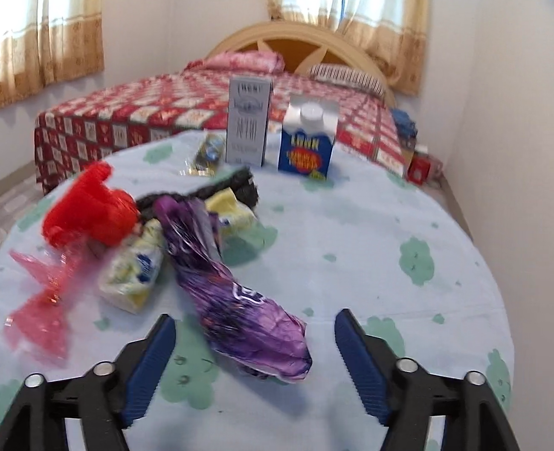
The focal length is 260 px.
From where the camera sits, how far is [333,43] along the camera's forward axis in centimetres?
195.9

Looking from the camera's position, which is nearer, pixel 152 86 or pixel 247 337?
pixel 247 337

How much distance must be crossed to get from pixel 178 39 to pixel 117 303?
129.95 inches

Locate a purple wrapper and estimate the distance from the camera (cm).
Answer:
(239, 305), 14.3 cm

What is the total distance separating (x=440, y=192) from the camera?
206.8 cm

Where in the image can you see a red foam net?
(89,215)

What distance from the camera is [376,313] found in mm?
197

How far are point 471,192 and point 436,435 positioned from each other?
6.419 ft

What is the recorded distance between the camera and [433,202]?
36.5cm

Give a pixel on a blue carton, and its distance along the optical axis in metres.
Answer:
(309,142), 0.349 metres

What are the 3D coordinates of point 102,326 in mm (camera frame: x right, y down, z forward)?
(-127, 72, 151)

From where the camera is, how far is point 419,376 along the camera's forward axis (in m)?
0.063

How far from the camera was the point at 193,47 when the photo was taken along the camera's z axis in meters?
2.390

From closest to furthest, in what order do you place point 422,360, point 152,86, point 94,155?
1. point 422,360
2. point 94,155
3. point 152,86

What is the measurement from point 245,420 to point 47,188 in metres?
1.771

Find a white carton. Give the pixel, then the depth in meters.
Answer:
(247, 125), 0.350 meters

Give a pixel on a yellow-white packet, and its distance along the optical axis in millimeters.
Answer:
(137, 265), 170 millimeters

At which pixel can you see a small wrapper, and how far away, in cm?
(209, 155), 37.0 cm

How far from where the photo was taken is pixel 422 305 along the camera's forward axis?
206 mm

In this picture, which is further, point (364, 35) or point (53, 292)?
point (364, 35)

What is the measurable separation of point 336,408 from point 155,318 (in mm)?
140

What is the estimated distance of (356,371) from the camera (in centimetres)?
8.2

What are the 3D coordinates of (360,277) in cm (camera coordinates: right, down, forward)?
(7.7, 4.6, 22.8)
